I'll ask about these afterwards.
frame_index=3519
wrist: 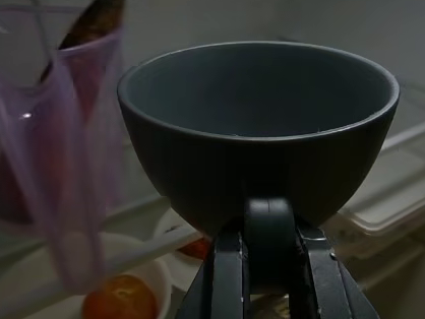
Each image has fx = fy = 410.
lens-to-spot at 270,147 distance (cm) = 11
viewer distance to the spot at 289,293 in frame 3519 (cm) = 9
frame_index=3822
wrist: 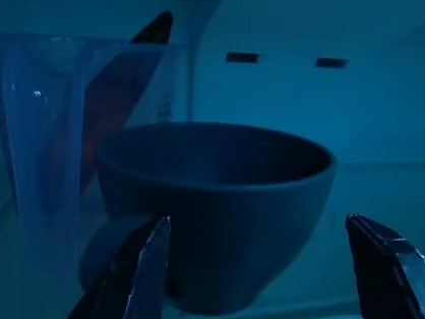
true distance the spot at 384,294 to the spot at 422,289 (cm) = 1
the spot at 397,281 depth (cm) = 7
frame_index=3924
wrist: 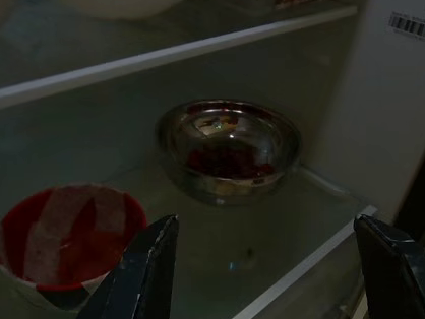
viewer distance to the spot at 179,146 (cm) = 50
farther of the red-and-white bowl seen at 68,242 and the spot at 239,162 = spot at 239,162
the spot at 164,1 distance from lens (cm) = 34
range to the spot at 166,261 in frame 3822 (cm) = 10
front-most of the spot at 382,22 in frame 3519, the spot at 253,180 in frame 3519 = spot at 253,180 in frame 3519
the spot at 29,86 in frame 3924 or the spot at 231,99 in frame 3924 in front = spot at 29,86 in frame 3924
